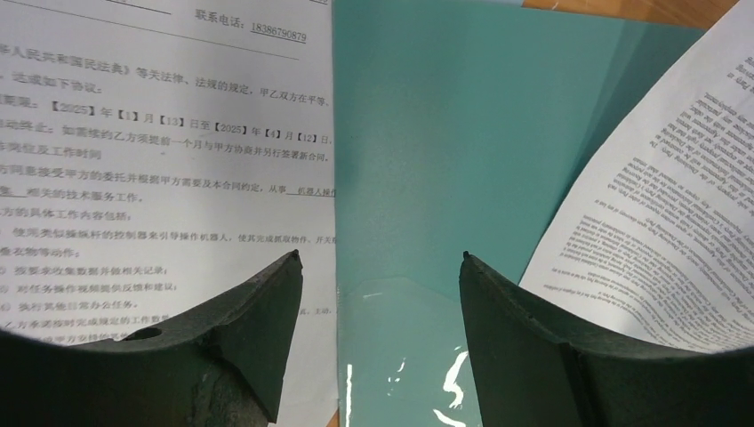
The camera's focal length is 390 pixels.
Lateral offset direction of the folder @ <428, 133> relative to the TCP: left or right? right
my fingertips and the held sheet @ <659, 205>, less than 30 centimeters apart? yes
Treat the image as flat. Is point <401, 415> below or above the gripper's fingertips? below
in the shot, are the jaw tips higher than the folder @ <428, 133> no
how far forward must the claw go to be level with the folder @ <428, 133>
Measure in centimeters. 8.4 centimeters
